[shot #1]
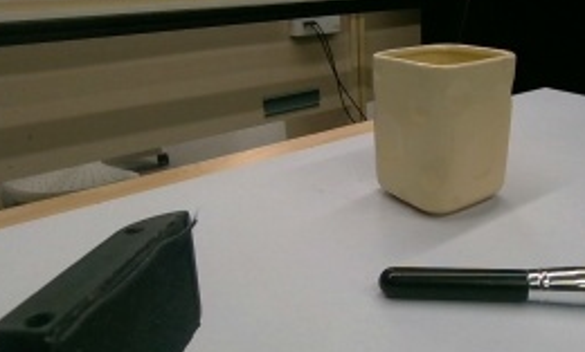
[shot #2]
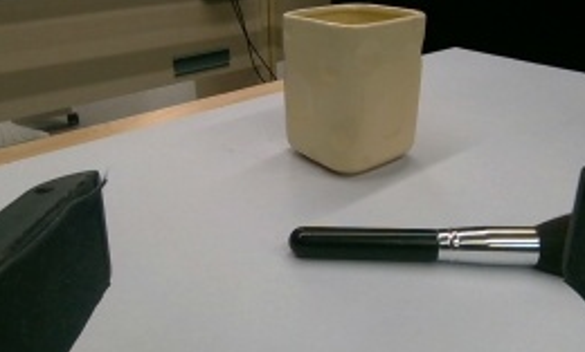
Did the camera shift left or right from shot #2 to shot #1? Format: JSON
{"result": "left"}
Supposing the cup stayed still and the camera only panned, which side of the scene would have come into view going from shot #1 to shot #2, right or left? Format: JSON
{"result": "right"}
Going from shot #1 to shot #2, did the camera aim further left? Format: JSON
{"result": "no"}
